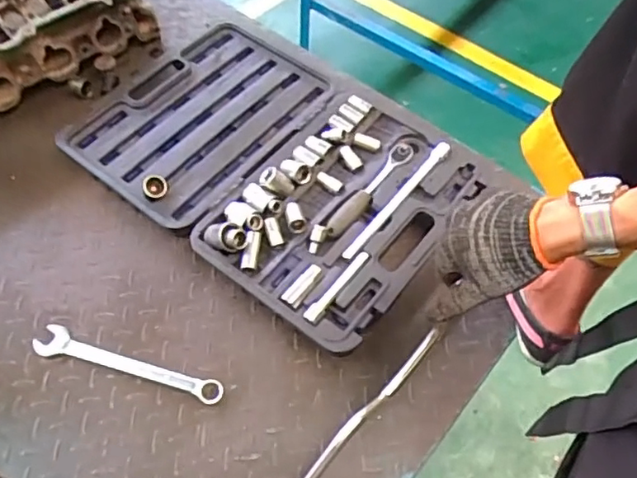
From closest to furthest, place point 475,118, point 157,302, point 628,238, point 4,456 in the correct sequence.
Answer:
point 628,238 → point 4,456 → point 157,302 → point 475,118

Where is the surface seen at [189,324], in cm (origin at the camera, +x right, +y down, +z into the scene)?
(-16.9, 11.2, 74.2)

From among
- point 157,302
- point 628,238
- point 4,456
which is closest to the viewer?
point 628,238

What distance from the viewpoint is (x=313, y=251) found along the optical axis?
0.772 m

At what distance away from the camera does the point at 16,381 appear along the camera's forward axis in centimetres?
70.0

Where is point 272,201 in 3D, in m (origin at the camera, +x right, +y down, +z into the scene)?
(-0.065, -0.053, 0.798)

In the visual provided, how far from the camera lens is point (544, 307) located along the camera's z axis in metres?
0.664

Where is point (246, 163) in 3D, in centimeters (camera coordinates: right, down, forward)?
(-10.9, -11.4, 85.3)

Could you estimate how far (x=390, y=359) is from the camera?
0.723 metres

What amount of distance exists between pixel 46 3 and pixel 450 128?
1301mm

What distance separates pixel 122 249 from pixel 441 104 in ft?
4.294

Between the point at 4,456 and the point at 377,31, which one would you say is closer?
the point at 4,456

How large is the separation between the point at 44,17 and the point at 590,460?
0.967 metres

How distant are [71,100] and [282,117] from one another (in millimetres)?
380

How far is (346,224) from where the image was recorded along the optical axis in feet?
2.603

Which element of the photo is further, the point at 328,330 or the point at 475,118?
the point at 475,118

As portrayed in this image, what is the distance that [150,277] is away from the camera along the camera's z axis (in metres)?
0.785

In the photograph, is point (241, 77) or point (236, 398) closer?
point (236, 398)

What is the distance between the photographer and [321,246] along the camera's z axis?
0.774m

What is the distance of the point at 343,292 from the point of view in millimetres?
730

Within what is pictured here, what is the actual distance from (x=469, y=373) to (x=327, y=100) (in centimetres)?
48.6

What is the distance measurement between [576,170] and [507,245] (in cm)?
17.5

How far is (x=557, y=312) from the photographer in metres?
0.653
